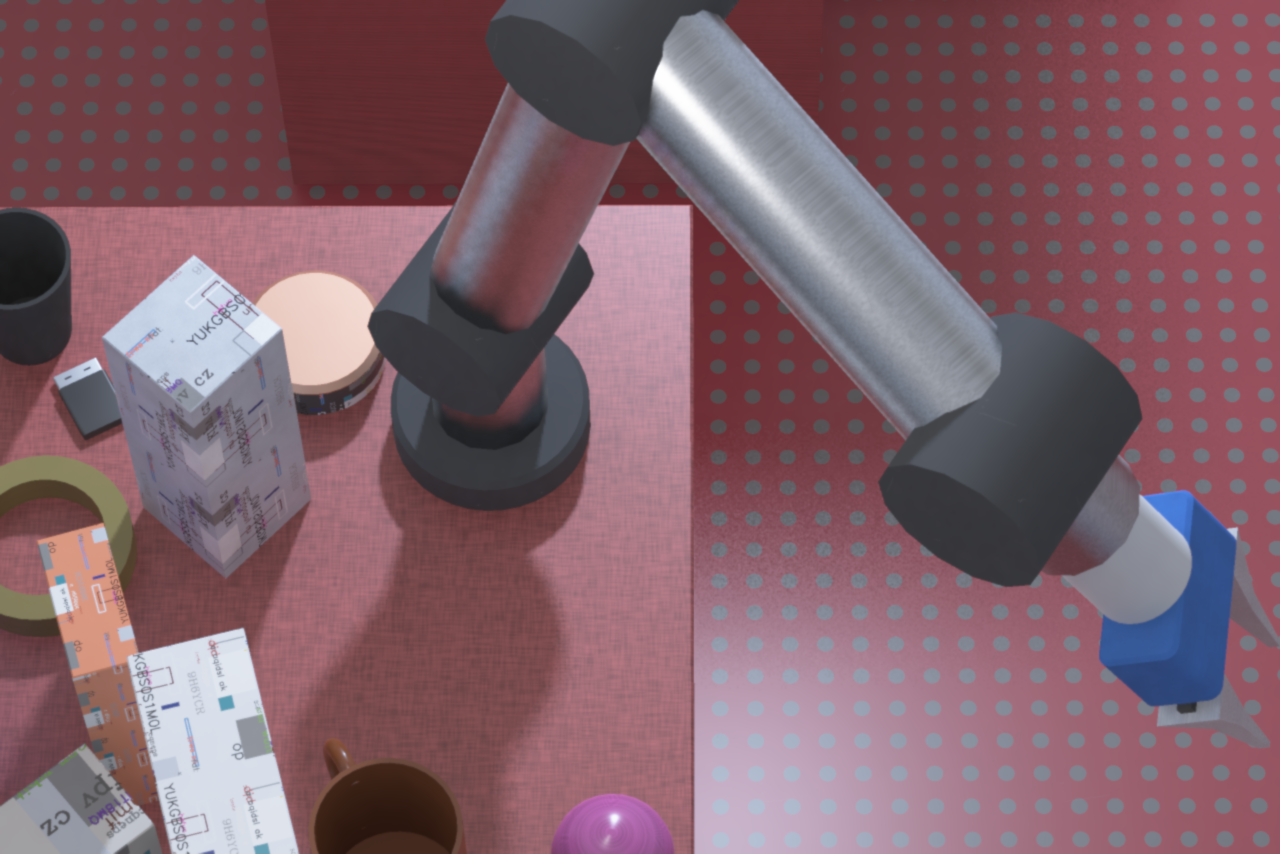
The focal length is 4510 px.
1. Is point [1091, 815] less than 2.5 meters away from where the picture was taken? Answer yes or no.
No.
2. Is the box at [99, 652] less than 3 meters away from where the picture was taken? Answer yes or no.
Yes.
3. Is point [439, 244] less than 5.2 meters away from where the picture was taken? Answer yes or no.
Yes.
4. Is the plug at [89, 398] less than 1 meter away from where the picture was taken? Answer yes or no.
No.
5. Is point [996, 350] less than 1 meter away from where the picture was taken? Answer yes or no.
No.
